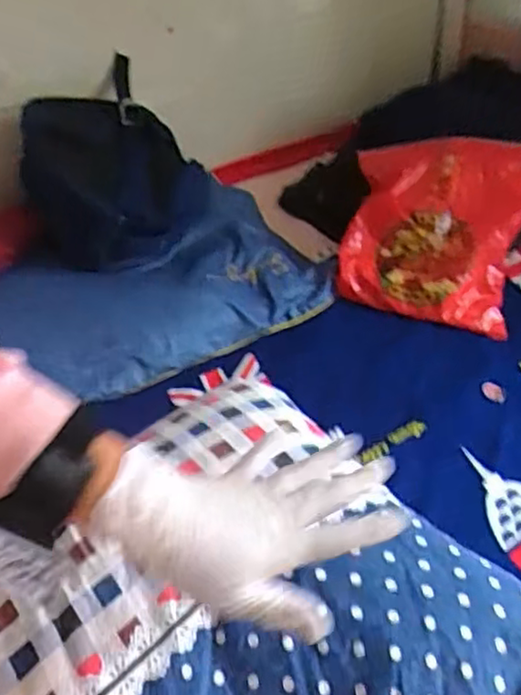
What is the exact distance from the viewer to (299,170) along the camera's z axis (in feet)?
4.377

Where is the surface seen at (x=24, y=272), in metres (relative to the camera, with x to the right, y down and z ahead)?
(-0.324, -0.102, 0.932)

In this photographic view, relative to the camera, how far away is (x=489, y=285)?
1.012 metres

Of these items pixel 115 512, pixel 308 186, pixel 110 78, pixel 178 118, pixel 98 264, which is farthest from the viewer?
pixel 178 118

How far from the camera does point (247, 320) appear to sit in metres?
0.988

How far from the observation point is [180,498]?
0.380 metres

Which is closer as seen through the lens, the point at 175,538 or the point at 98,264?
the point at 175,538

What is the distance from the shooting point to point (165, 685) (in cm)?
44.8

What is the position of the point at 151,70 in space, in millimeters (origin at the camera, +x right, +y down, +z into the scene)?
(-224, -569, 1433)

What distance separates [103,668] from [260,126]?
147.2 centimetres

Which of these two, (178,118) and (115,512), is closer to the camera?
(115,512)

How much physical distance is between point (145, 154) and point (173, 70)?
0.469 m

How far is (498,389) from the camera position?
0.926 metres

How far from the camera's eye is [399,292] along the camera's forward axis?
1.029 meters

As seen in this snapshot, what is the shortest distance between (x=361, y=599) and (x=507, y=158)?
2.656 feet

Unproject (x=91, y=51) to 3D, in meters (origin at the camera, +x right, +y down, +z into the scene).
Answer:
(-0.331, -0.577, 1.361)

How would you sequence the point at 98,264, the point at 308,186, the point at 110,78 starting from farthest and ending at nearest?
the point at 308,186, the point at 110,78, the point at 98,264

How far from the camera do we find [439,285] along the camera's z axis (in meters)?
1.019

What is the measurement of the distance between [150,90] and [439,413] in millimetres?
1035

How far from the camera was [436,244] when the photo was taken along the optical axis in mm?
1046

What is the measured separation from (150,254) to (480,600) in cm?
66.1

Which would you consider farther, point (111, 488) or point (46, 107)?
point (46, 107)

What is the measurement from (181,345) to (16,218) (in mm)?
322
